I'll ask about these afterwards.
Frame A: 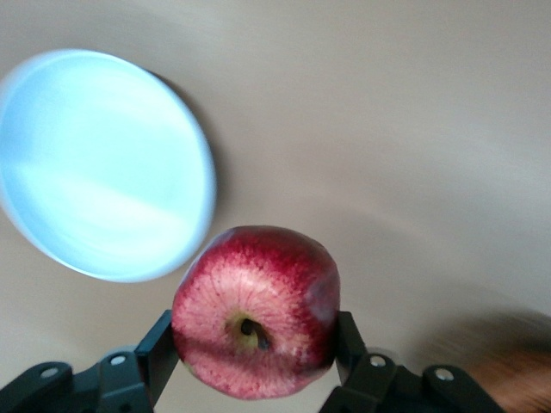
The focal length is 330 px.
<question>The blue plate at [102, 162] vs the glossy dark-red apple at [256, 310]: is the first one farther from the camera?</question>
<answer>Yes</answer>
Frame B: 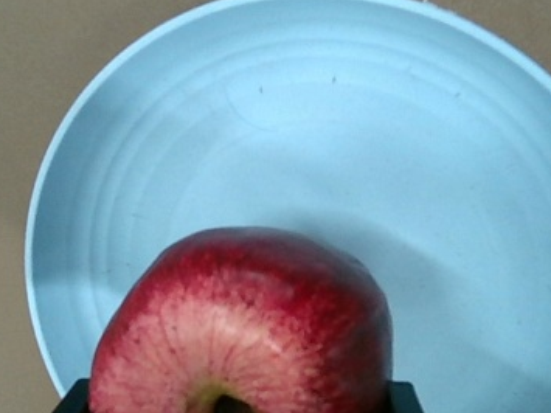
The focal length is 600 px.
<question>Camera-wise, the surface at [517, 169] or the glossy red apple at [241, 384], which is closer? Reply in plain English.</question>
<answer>The closer one is the glossy red apple at [241, 384].</answer>
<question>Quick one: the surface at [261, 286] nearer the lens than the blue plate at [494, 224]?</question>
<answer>Yes</answer>
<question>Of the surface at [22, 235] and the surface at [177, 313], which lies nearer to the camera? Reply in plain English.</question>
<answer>The surface at [177, 313] is in front.</answer>
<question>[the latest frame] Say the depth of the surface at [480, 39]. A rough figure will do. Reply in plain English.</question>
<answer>Roughly 15 cm from the viewpoint.</answer>
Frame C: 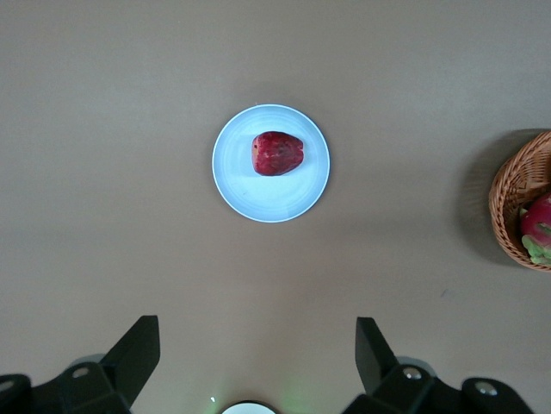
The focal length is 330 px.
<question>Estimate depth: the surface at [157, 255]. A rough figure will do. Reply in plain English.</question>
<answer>It's about 63 cm away.</answer>
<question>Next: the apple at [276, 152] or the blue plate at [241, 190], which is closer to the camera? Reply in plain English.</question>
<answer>The apple sits closer.</answer>
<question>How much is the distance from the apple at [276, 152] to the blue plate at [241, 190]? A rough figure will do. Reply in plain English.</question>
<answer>roughly 12 cm</answer>
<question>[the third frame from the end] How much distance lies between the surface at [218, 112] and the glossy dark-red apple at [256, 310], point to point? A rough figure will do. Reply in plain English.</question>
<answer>20 cm or so.</answer>
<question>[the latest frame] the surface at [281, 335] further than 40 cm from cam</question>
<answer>Yes</answer>
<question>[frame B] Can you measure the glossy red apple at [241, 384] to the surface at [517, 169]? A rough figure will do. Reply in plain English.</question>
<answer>approx 10 cm</answer>
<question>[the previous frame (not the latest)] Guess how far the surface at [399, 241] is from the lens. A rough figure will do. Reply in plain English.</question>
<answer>Close to 20 cm.</answer>
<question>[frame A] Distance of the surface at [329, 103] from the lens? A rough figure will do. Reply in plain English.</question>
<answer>Depth: 27 cm.</answer>
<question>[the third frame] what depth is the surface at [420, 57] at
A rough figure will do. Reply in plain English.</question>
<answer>It's 55 cm away.</answer>
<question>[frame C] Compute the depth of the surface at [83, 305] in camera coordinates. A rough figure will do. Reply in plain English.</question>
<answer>It's 66 cm away.</answer>
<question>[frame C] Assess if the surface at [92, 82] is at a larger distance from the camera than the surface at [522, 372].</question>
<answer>No</answer>
